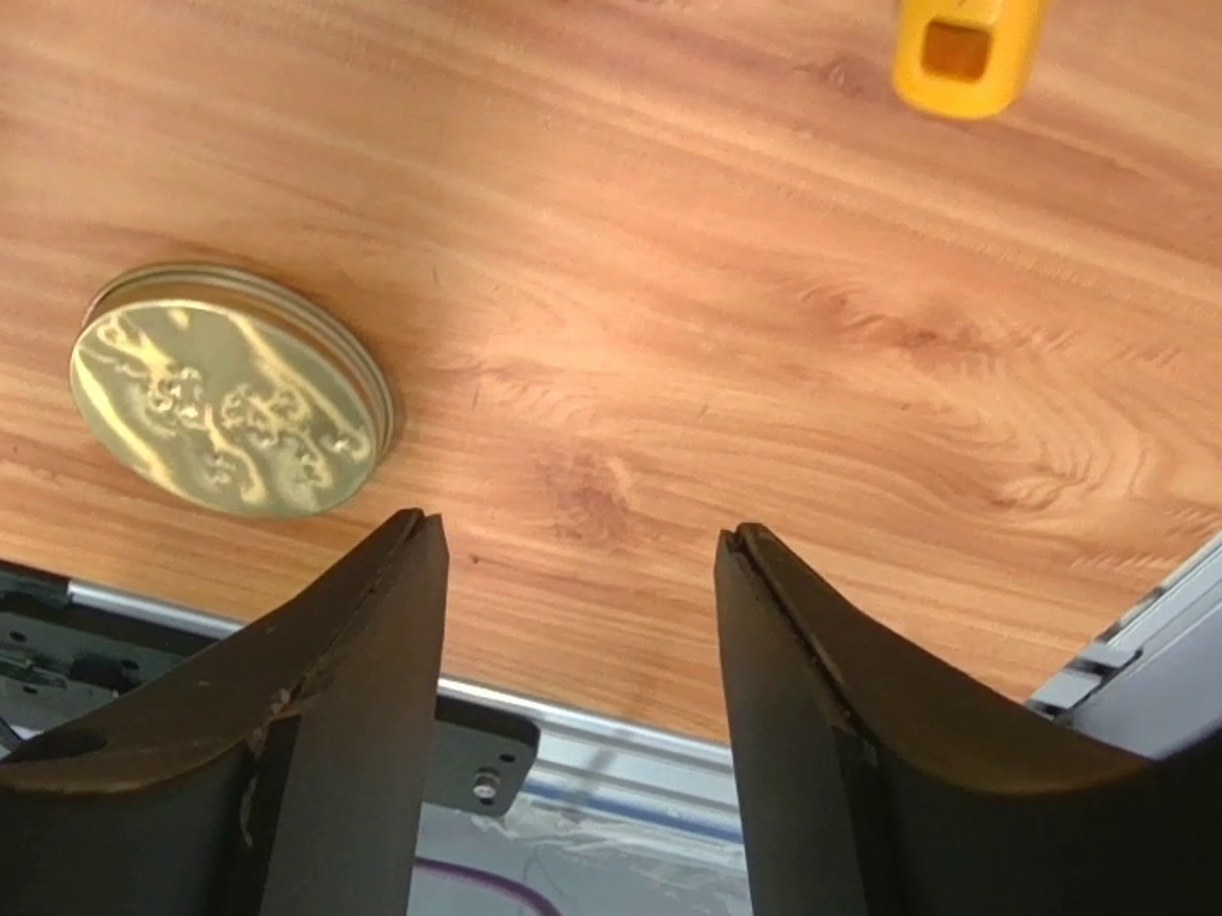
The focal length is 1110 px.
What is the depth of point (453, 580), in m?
0.353
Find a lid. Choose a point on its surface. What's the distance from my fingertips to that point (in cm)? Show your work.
Where the fingertips would meet: pixel (579, 543), depth ≈ 14.9 cm
Lid: pixel (235, 387), depth ≈ 28.3 cm
Ahead = object depth - fingertip depth = 28.3 - 14.9 = 13.4 cm
Right of the fingertips ≈ -8.9 cm
Down from the fingertips ≈ -2.5 cm
Distance = sqrt(ahead^2 + right^2 + down^2) = sqrt(13.4^2 + (-8.9)^2 + (-2.5)^2) = 16.3 cm
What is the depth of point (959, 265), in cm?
24.2
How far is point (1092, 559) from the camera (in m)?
0.307
